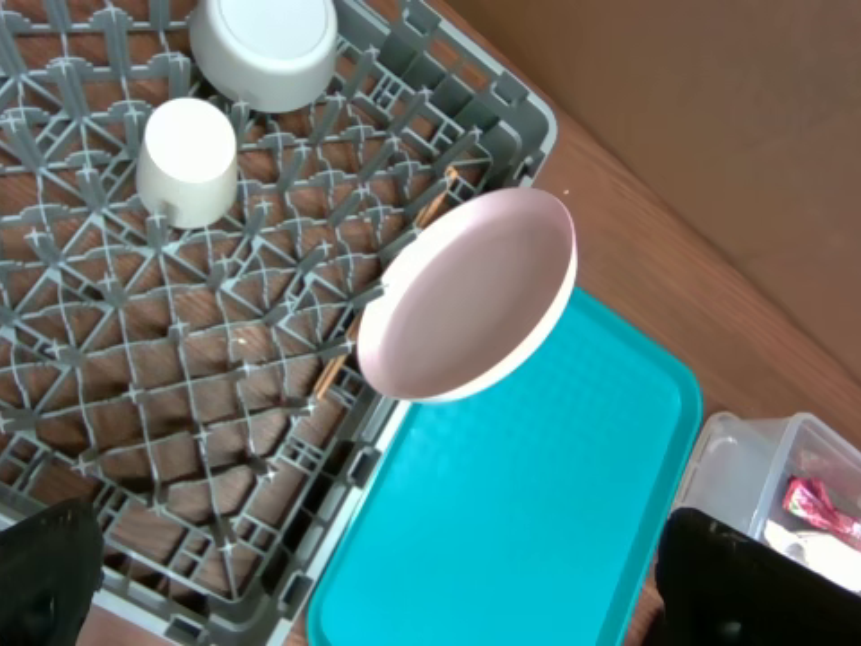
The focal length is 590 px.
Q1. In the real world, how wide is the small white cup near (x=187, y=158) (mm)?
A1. 64 millimetres

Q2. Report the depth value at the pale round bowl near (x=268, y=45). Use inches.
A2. 16.7 inches

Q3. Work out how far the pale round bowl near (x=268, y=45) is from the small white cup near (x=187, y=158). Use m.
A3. 0.118 metres

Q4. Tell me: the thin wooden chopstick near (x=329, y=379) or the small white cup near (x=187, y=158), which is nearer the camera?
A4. the small white cup

